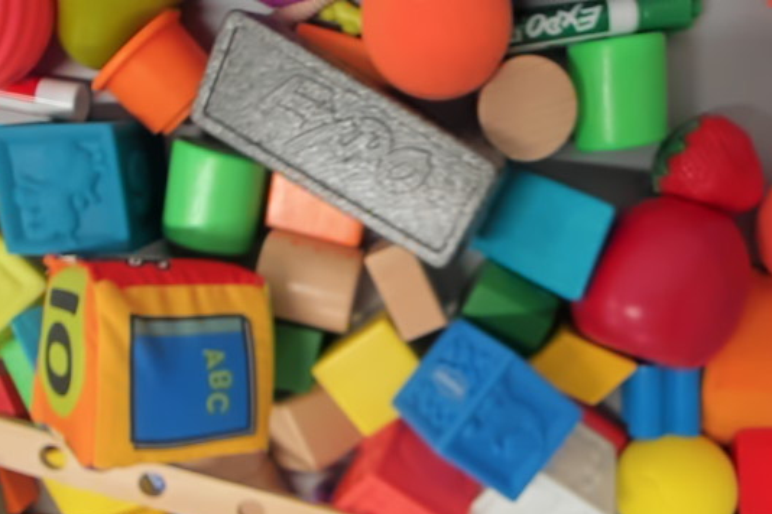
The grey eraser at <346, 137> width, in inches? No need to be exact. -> 2 in
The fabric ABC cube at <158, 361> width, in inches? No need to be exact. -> 4 in
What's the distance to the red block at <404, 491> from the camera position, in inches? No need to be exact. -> 14 in
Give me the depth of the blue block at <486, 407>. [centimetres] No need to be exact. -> 31 cm
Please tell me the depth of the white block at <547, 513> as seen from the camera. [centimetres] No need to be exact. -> 36 cm
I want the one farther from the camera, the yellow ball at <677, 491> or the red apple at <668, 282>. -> the yellow ball
